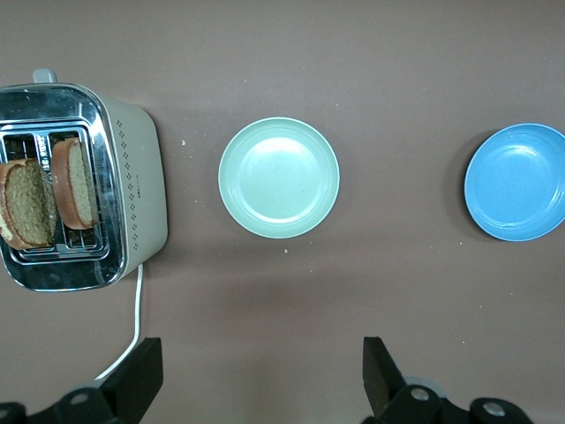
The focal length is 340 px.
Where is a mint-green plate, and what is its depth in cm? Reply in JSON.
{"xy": [279, 177], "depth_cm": 58.1}
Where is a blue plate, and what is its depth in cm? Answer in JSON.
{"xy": [517, 181], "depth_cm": 58.7}
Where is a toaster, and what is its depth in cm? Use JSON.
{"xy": [142, 190], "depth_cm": 47.9}
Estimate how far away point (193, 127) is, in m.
0.571
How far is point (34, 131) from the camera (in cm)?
39.1
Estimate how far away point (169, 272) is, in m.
0.610
